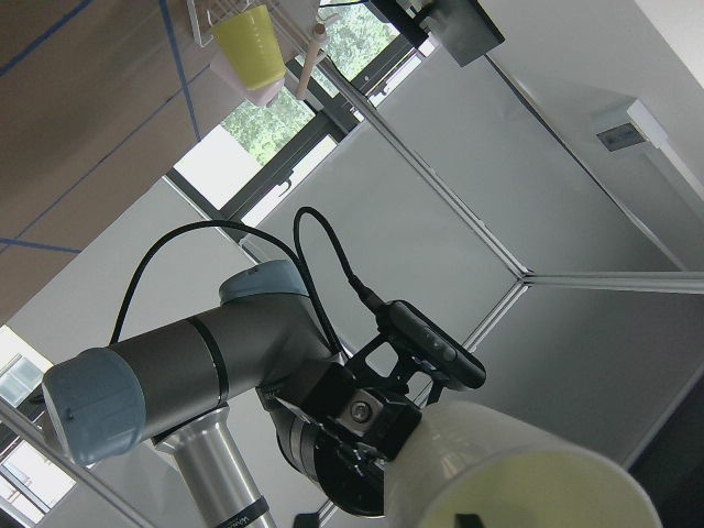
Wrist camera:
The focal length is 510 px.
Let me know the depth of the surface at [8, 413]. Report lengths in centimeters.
117.9 cm
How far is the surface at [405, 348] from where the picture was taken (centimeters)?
39.0 cm
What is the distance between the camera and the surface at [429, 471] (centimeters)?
18.2 cm
